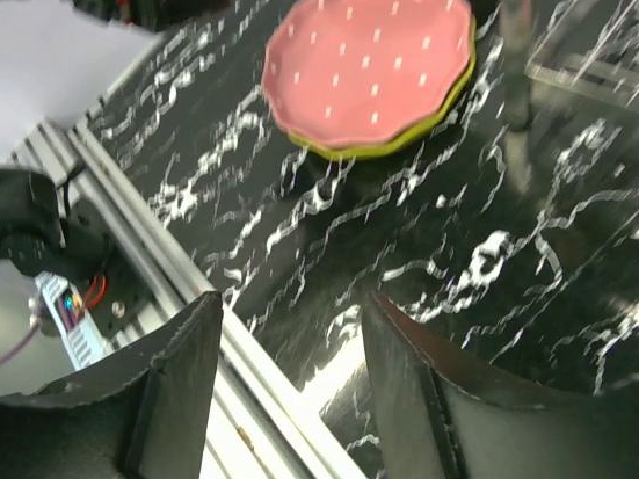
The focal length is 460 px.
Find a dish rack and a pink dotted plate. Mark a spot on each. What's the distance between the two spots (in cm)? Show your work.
Dish rack: at (573, 82), depth ≈ 36.6 cm
Pink dotted plate: at (367, 56), depth ≈ 43.0 cm
Difference in the image plane ≈ 16.5 cm
Depth difference = 43.0 − 36.6 = 6.4 cm
Total distance = √(difference in the image plane² + depth difference²) = √(16.5² + 6.4²) = 17.7 cm
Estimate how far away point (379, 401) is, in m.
0.119
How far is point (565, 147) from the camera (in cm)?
35.0
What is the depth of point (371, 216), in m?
0.399
